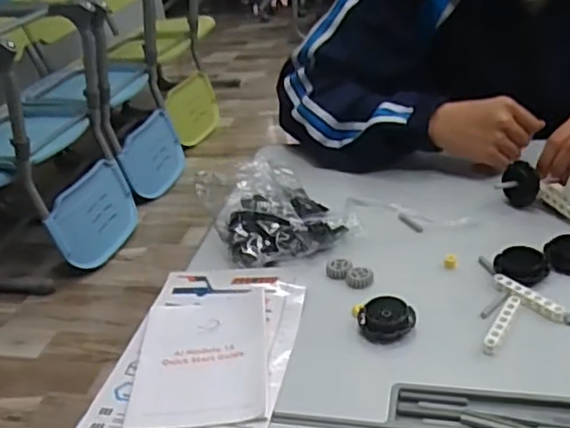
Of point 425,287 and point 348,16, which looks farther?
point 348,16

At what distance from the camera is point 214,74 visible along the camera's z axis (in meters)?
2.806

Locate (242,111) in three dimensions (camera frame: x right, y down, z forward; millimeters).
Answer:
(-159, -385, 2391)

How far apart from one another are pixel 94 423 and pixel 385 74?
578 mm

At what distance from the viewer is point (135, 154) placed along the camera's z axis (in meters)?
1.900

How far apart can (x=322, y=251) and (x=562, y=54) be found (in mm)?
449

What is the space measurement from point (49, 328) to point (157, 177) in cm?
63.8

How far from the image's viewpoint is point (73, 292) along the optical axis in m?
1.617

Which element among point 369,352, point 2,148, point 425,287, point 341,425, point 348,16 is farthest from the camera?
point 2,148

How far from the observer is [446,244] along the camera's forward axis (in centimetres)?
62.9

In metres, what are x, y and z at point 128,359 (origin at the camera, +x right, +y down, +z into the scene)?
(-0.133, 0.123, 0.535)

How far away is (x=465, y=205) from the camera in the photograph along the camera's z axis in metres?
0.684

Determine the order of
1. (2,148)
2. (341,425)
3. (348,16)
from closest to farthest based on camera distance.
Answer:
(341,425), (348,16), (2,148)

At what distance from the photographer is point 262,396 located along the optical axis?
1.601ft

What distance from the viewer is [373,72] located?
2.794 feet

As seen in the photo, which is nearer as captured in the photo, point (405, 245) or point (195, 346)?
point (195, 346)

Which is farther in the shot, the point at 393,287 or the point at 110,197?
the point at 110,197

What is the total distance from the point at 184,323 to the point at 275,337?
8.5 centimetres

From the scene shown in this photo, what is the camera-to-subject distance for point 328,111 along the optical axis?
30.94 inches

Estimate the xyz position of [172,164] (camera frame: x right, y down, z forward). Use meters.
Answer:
(-0.365, -0.160, 2.056)

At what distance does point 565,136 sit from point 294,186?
0.962 feet

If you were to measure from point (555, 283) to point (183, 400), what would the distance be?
1.107 feet

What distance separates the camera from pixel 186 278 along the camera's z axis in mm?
625
